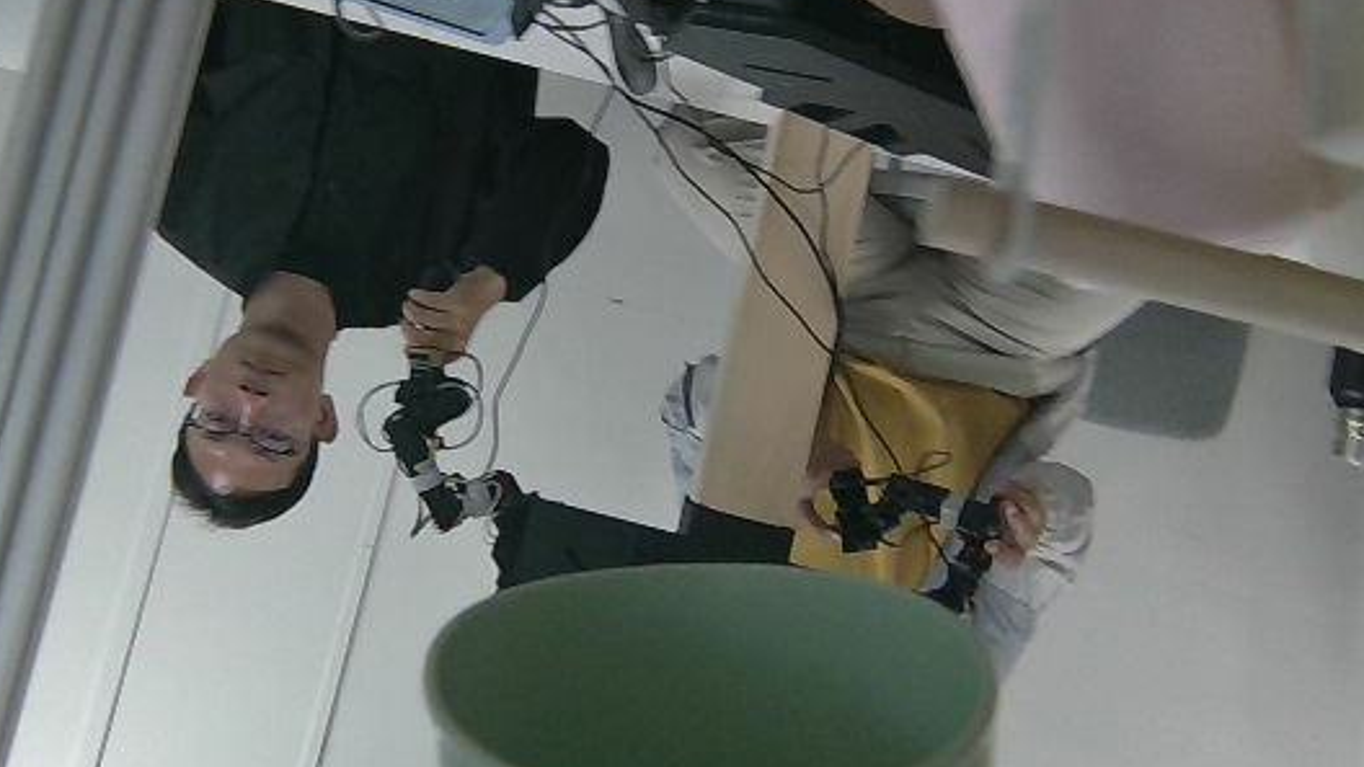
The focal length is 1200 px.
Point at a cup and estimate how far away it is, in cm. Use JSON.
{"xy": [678, 737], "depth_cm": 17.3}
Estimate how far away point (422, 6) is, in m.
0.917
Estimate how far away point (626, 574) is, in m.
0.175
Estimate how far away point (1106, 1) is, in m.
0.283
